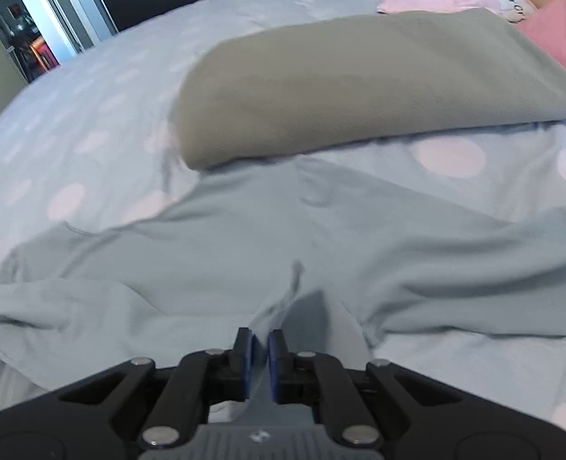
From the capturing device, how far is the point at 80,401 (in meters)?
0.062

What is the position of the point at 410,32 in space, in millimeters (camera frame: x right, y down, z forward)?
(171, -264, 372)

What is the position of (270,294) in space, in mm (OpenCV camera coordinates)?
(-8, 45, 237)

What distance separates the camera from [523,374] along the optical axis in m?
0.167

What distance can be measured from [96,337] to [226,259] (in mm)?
125

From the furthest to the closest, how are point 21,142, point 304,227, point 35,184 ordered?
point 21,142
point 35,184
point 304,227

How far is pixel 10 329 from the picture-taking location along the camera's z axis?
0.249 m

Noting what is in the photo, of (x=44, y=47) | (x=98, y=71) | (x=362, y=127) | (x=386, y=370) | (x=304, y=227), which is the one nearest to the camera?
(x=386, y=370)

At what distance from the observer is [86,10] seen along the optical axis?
5.426 feet

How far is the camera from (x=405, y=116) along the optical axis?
30.9 cm

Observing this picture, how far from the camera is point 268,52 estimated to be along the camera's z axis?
1.238 ft

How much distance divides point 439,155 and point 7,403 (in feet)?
1.611

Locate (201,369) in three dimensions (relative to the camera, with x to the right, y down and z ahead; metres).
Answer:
(-0.021, 0.037, 0.082)

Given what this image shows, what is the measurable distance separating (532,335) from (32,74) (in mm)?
4656

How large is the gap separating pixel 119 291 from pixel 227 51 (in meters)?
0.335

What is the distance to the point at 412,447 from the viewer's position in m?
0.049

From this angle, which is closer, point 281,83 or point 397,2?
point 281,83

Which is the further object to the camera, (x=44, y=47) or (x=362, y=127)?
(x=44, y=47)

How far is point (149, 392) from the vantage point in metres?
0.074

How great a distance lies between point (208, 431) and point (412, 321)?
0.608ft

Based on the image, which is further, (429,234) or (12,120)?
(12,120)

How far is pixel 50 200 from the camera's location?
41.3cm

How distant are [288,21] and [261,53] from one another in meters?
0.388
